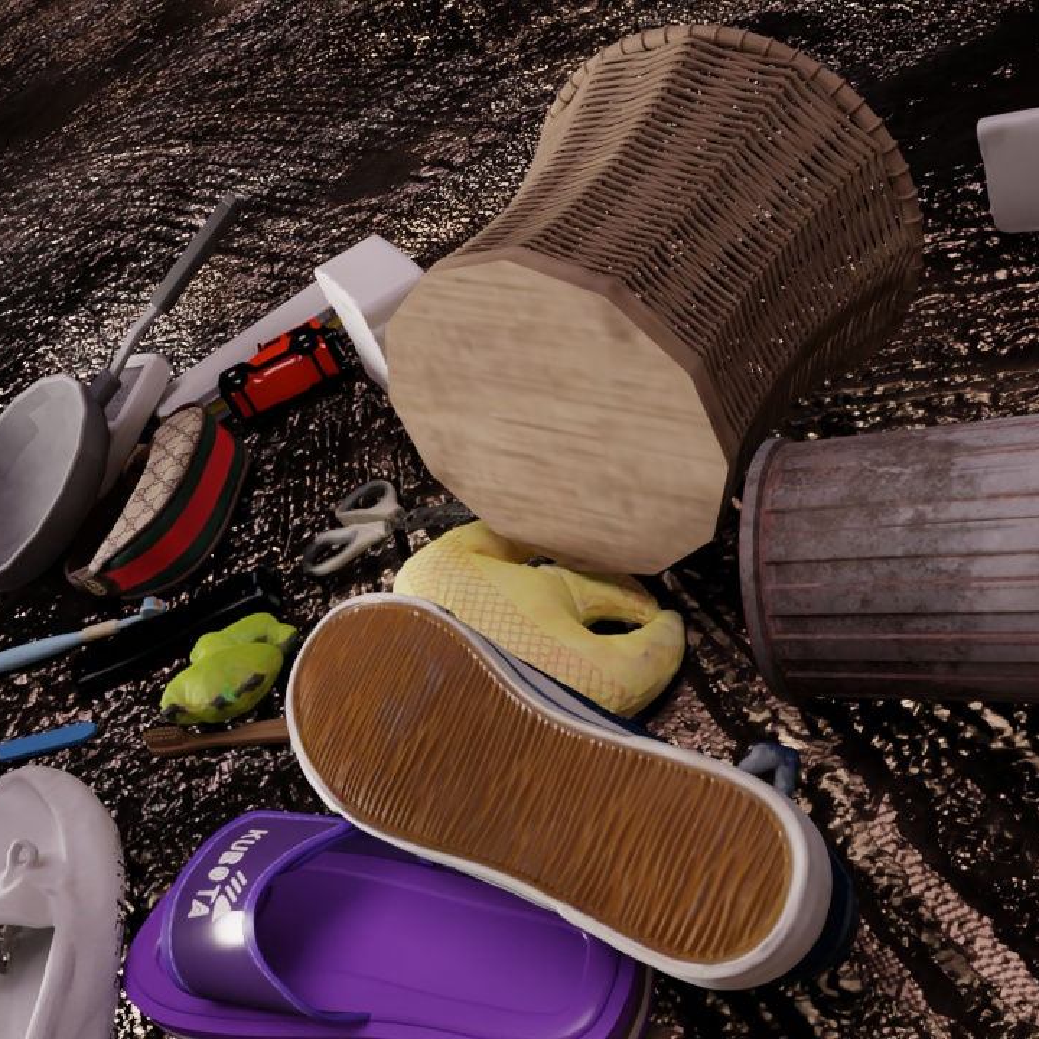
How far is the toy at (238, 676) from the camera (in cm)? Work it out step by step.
Edge pixels: (268, 613), (192, 725)
Actual span across the line of sight: about 8.1 cm
Span in pixels = sqrt((268 - 192)^2 + (725 - 613)^2) = 135 px
Focal length: about 1320 px
Distance from the camera = focal length * actual span / span in pixels = 1320 * 8.1 / 135 = 79.2 cm
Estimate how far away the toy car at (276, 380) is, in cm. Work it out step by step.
Edge pixels: (225, 406), (338, 340)
Actual span across the line of sight: about 10.0 cm
Span in pixels = sqrt((338 - 225)^2 + (406 - 340)^2) = 131 px
Distance from the camera = focal length * actual span / span in pixels = 1320 * 10.0 / 131 = 100.8 cm
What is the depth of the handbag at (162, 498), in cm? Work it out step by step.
Edge pixels: (204, 407), (92, 593)
Actual span across the line of sight: about 15.7 cm
Span in pixels = sqrt((204 - 92)^2 + (593 - 407)^2) = 217 px
Distance from the camera = focal length * actual span / span in pixels = 1320 * 15.7 / 217 = 95.5 cm
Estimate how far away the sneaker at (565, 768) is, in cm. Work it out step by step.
Edge pixels: (298, 652), (846, 941)
Actual span across the line of sight: about 27.4 cm
Span in pixels = sqrt((846 - 298)^2 + (941 - 652)^2) = 620 px
Distance from the camera = focal length * actual span / span in pixels = 1320 * 27.4 / 620 = 58.3 cm
